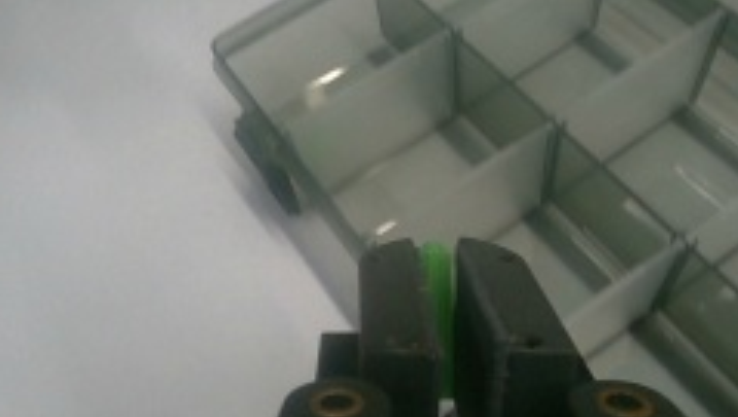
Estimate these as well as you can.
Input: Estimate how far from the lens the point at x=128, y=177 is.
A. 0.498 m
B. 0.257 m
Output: B. 0.257 m
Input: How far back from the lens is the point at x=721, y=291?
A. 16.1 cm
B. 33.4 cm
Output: A. 16.1 cm
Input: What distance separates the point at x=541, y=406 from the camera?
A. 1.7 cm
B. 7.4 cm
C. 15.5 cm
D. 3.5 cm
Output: B. 7.4 cm
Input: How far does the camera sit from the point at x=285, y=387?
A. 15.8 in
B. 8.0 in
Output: B. 8.0 in
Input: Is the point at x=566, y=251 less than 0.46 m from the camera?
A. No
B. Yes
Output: B. Yes
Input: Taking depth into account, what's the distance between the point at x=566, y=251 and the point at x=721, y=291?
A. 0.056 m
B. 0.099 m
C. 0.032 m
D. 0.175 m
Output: A. 0.056 m
